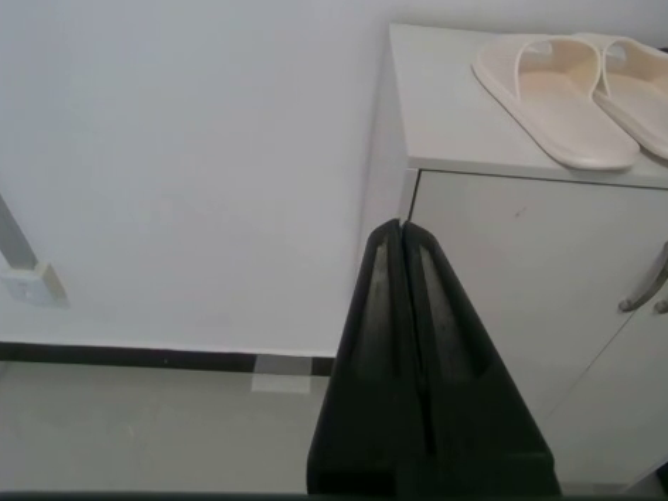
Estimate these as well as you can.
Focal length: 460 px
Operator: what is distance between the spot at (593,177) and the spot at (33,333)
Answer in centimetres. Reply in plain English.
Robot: Straight-line distance, the spot at (593,177) to the spot at (33,333): 91.1 cm.
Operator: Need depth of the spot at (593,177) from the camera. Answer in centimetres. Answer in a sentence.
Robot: The range from the camera to the spot at (593,177) is 29.1 cm.
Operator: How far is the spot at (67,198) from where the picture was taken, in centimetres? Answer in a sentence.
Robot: Relative to the camera, the spot at (67,198) sits at a depth of 63.1 cm.
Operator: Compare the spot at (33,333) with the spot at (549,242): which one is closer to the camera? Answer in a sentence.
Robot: From the camera's viewpoint, the closer of the spot at (33,333) and the spot at (549,242) is the spot at (549,242).
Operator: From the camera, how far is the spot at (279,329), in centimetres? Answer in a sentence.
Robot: The photo places the spot at (279,329) at a depth of 82.1 cm.
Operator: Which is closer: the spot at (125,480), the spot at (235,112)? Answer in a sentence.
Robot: The spot at (125,480) and the spot at (235,112) differ in depth, and the closer of them is the spot at (235,112).
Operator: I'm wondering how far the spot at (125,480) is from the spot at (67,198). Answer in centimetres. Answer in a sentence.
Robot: A straight line from the spot at (67,198) to the spot at (125,480) would be 47.1 cm long.
